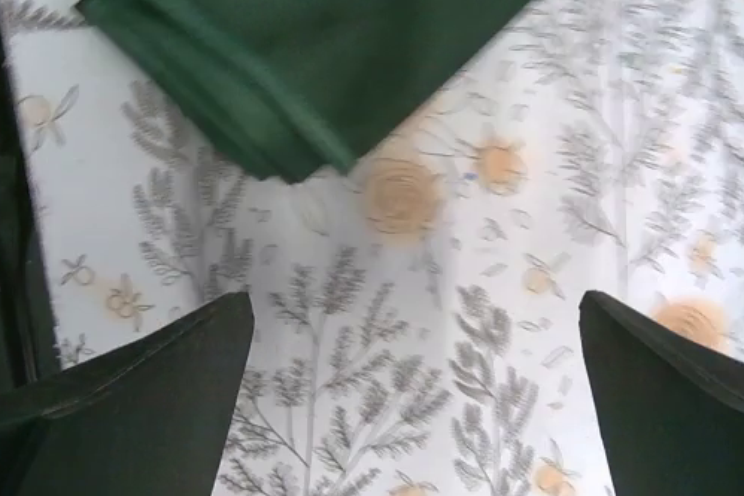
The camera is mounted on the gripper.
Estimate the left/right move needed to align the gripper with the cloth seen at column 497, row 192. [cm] right 3.0
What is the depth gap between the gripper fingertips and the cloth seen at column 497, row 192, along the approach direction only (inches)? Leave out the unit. 2.7
